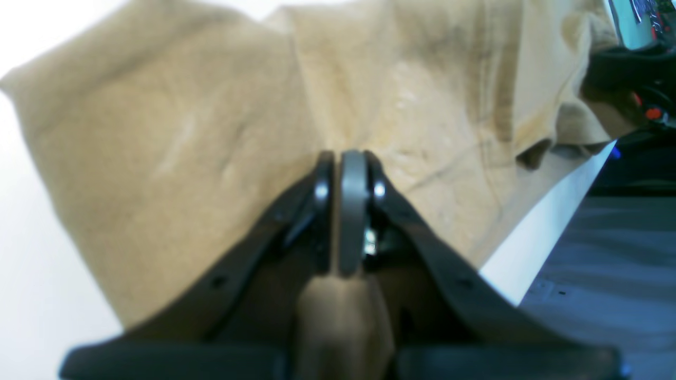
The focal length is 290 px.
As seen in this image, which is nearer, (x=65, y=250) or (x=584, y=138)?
(x=65, y=250)

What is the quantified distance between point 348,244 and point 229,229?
4.5 centimetres

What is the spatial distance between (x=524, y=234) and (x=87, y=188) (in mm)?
261

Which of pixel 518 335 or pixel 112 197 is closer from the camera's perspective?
pixel 518 335

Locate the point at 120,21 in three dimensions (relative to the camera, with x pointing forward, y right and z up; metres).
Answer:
(0.088, -0.070, 0.054)

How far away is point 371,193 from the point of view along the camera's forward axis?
3.65 inches

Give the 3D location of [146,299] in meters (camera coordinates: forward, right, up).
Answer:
(0.092, -0.064, -0.035)

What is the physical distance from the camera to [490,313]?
0.054 metres

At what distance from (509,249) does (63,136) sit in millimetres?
249

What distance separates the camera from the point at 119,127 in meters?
0.090

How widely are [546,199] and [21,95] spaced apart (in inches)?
12.23

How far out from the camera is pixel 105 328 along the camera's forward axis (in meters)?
0.087

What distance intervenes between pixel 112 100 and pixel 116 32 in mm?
21

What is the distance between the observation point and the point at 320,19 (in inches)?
4.99

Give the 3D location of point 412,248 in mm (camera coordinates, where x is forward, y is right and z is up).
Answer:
(75, 18, -14)

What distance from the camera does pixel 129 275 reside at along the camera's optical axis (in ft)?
0.297

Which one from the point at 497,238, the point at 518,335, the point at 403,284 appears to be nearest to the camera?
the point at 518,335

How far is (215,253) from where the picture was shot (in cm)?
10.2

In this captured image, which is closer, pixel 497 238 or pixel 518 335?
pixel 518 335

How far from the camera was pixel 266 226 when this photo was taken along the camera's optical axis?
0.080 m

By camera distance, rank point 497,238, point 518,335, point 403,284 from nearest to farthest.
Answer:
point 518,335 < point 403,284 < point 497,238

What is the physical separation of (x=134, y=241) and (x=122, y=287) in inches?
0.57

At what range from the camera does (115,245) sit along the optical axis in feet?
0.292
